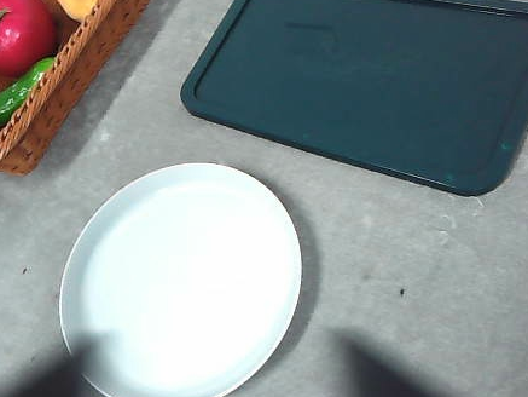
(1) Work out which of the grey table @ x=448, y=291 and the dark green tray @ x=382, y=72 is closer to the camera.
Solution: The grey table is closer.
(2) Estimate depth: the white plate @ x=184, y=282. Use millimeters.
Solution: Somewhere near 406 mm.
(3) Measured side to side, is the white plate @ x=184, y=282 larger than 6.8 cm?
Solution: yes
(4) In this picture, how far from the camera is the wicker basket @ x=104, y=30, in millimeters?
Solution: The camera is 509 mm from the wicker basket @ x=104, y=30.
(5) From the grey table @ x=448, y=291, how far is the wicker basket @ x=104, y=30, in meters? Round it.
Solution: Around 0.37 m.
